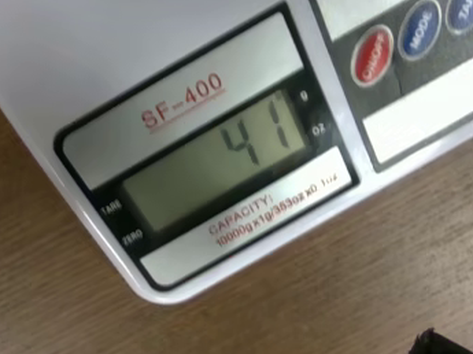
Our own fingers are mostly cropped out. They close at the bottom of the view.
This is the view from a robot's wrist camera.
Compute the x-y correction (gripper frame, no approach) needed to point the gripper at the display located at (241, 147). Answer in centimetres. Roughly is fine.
Go 1 centimetre right and 3 centimetres up.
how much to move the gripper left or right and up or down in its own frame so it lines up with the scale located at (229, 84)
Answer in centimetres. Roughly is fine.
It's 1 centimetre right and 5 centimetres up.
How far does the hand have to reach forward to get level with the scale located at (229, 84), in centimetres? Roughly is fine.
Approximately 4 centimetres.
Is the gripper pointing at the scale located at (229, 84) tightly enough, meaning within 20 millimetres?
No
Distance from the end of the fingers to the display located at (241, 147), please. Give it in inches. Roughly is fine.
It measures 2 inches.
